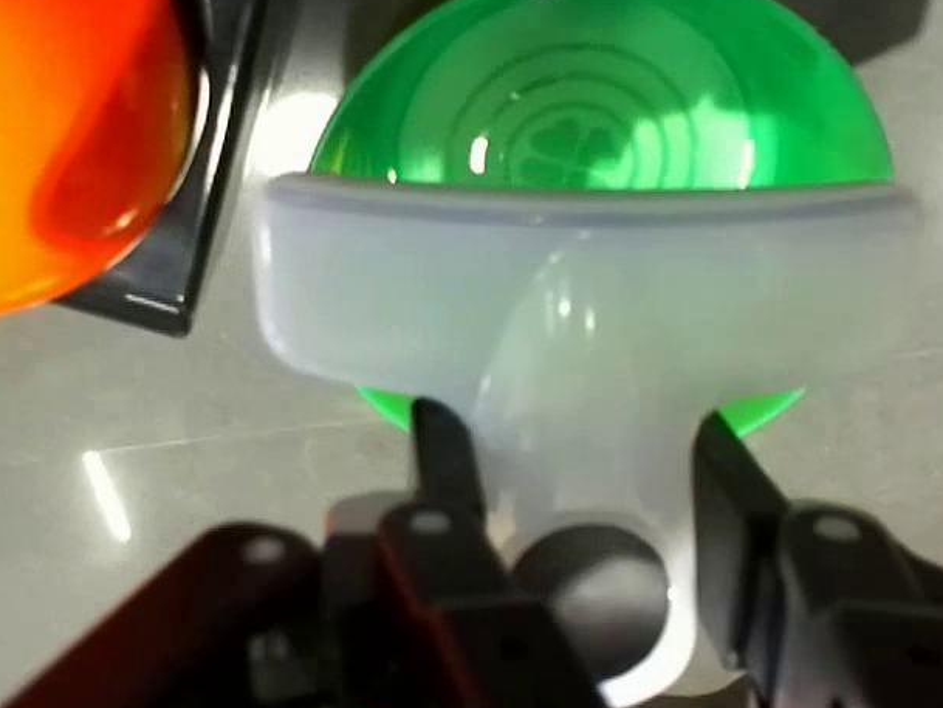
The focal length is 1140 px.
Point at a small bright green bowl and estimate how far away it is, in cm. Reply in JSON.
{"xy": [598, 68], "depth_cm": 25.0}
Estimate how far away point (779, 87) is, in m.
0.241
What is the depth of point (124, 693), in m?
0.097
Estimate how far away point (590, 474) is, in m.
0.149
